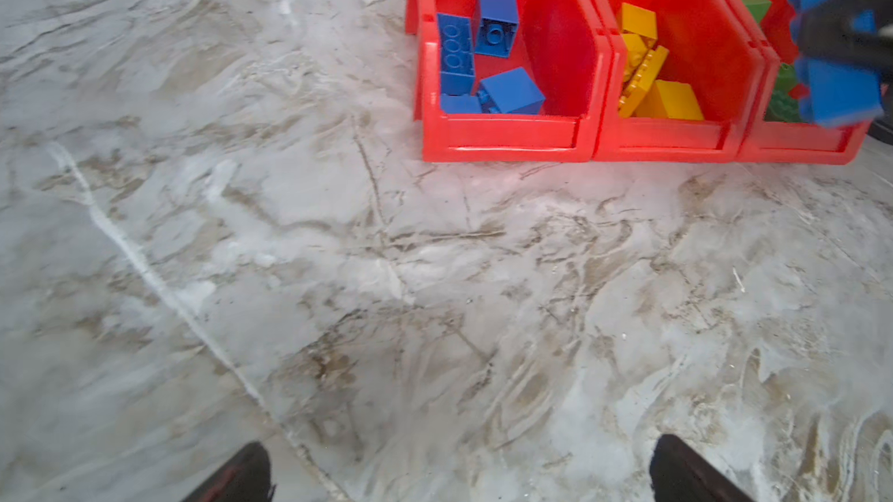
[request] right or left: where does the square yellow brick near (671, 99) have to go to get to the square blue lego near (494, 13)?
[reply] Left
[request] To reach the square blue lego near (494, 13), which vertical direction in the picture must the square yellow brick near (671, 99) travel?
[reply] Up
